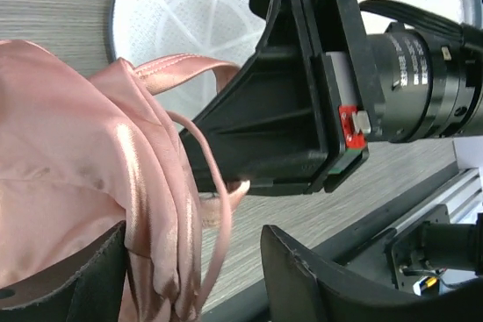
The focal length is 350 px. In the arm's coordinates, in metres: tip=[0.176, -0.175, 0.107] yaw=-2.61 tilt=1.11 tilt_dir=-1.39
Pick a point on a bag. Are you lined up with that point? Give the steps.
Bag: at (44, 155)
Going straight down, the gripper lands at: (113, 231)
Gap right in the image ~ -0.059 m
Gap up in the image ~ 0.030 m
Image right, in the arm's axes = (cos(yaw), sin(yaw)) = (cos(-2.61), sin(-2.61)) = (-0.862, -0.507)
Image up, in the arm's axes = (-sin(yaw), cos(yaw)) = (0.507, -0.862)
Move = gap right * image right + gap up * image up = -0.059 * (-0.862, -0.507) + 0.030 * (0.507, -0.862) = (0.066, 0.004) m
Target = tip + move = (0.176, -0.175) + (0.066, 0.004) = (0.242, -0.171) m
Distance to move = sqrt(0.066**2 + 0.004**2) = 0.066 m
Lined up (within 0.02 m)? 0.066 >= 0.02, so no
